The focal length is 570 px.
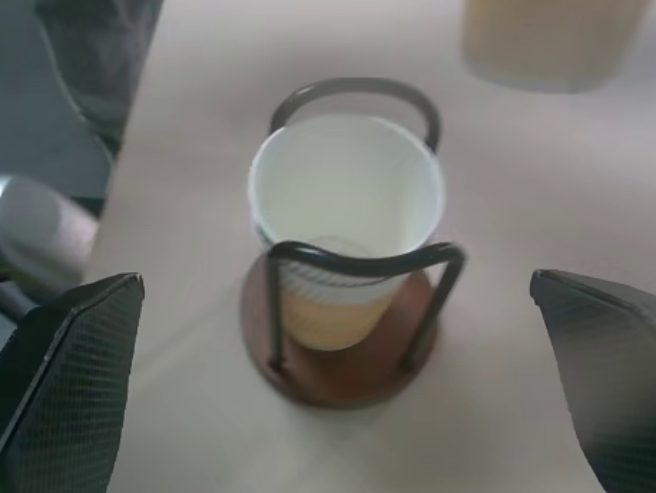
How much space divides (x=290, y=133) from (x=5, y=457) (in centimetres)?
19.2

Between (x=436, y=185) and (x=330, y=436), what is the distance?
0.137m

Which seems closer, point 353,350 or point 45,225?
point 353,350

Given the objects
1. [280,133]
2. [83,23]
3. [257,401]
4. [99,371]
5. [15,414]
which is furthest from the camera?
[83,23]

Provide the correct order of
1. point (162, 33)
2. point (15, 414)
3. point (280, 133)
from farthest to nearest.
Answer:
point (162, 33) > point (280, 133) > point (15, 414)

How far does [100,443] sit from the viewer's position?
7.8cm

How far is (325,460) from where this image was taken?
0.275m

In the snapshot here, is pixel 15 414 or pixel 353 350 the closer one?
pixel 15 414

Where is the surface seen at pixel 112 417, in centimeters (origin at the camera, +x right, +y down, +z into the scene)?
(-3.3, 2.6, 8.3)

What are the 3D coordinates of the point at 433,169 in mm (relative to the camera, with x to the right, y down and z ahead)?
(41, -30, 227)

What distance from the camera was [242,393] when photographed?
28.8 cm

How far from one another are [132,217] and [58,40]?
0.867 metres

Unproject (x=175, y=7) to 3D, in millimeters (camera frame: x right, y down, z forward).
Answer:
(-123, -193, 444)

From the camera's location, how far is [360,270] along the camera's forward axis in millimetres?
192

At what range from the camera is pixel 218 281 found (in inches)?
12.57

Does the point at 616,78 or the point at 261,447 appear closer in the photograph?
the point at 261,447

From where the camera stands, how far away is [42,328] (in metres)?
0.070

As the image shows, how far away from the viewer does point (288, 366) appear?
0.952 feet

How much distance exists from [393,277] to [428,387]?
0.401ft

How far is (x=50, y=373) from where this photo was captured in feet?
0.209

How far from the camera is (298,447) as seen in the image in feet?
0.908

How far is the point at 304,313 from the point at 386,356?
7.4 centimetres

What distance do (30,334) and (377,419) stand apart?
0.238 meters
